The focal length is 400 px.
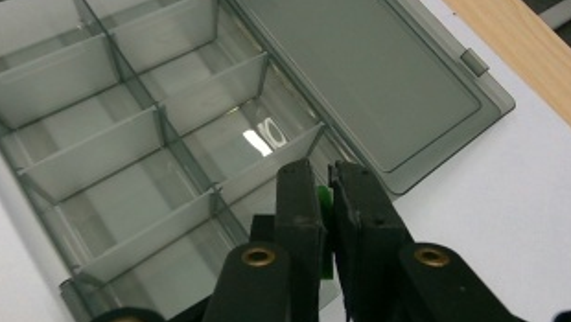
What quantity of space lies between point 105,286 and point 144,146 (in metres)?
0.071

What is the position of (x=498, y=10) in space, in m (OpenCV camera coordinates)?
(0.186, -0.132, 0.350)

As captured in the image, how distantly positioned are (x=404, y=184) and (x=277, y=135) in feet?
0.259

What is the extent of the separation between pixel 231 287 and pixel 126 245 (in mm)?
113

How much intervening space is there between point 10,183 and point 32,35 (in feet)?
0.281

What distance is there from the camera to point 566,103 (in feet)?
1.053

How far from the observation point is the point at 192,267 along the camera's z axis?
199 mm

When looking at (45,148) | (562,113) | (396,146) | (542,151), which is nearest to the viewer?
(45,148)

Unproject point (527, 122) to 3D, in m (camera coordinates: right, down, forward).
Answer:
(0.168, -0.027, 0.275)

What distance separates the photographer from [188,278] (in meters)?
0.196

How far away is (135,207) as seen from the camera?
20.6 centimetres

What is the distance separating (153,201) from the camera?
0.209m

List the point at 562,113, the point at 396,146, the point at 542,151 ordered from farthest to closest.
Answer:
the point at 562,113, the point at 542,151, the point at 396,146

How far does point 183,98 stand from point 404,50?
16.2cm

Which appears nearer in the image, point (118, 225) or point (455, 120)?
point (118, 225)

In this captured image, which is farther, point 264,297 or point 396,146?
point 396,146

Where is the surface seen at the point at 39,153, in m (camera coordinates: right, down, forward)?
(-0.128, -0.004, 0.209)

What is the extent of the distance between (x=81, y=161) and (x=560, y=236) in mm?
274

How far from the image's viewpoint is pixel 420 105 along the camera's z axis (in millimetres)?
261

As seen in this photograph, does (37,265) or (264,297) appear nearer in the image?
(264,297)

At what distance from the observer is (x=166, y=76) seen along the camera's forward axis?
24.0 centimetres

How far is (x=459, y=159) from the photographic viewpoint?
0.833 feet

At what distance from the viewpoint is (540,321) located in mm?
220
